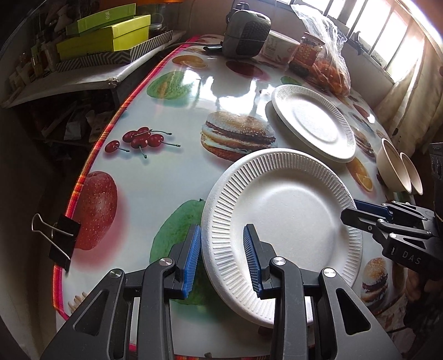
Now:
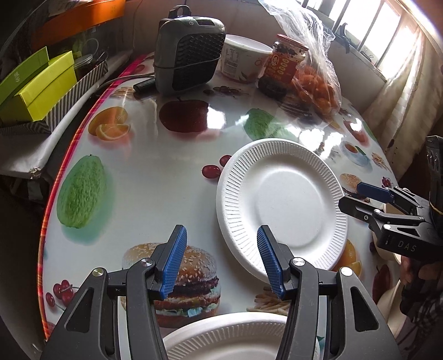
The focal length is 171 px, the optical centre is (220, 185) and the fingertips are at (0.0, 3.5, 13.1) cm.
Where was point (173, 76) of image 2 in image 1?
[237, 44]
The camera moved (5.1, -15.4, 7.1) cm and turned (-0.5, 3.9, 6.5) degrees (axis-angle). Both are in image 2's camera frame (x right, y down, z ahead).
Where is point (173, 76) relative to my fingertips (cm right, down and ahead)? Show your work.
Same point in image 1: (237, 44)
Lens distortion: too large to triangulate
Estimated depth ≈ 19.8 cm
Right of the camera ≈ -6.7 cm
Down from the camera ≈ -15.5 cm
Offset = (right, down, depth) - fingertips = (-6.7, -15.5, 19.8) - (0.0, 3.5, 13.1) = (-6.7, -19.0, 6.7) cm
Between the fingers? no
